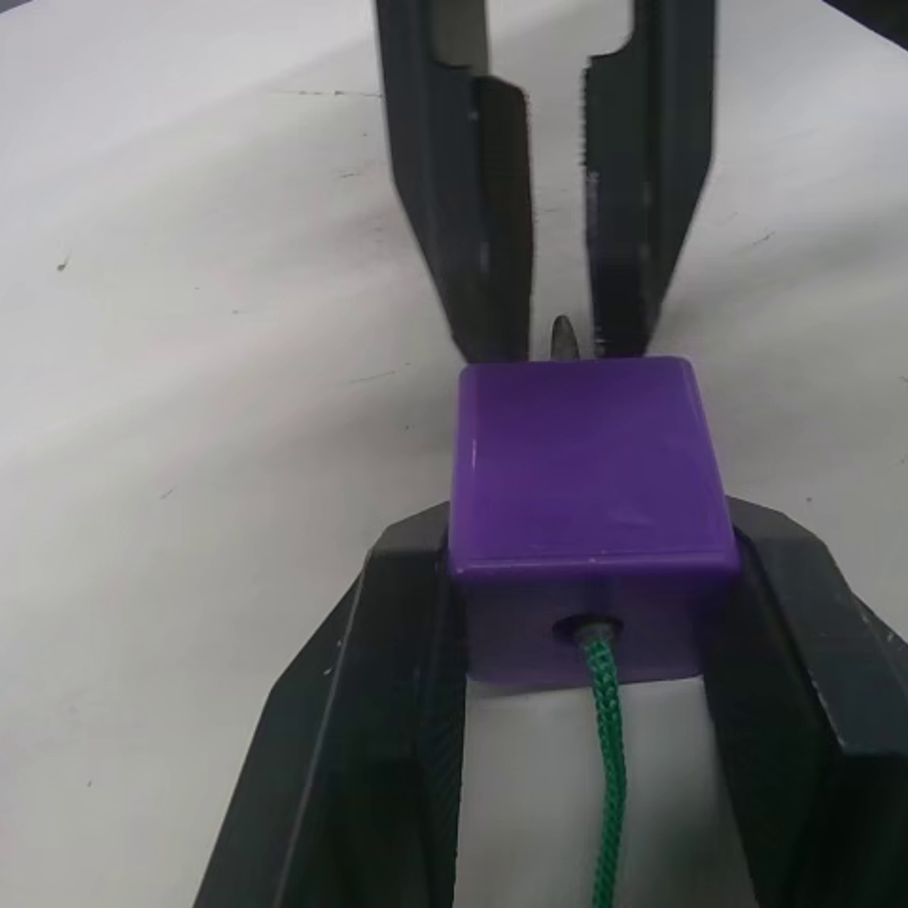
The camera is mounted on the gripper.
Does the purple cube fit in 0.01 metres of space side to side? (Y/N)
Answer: N.
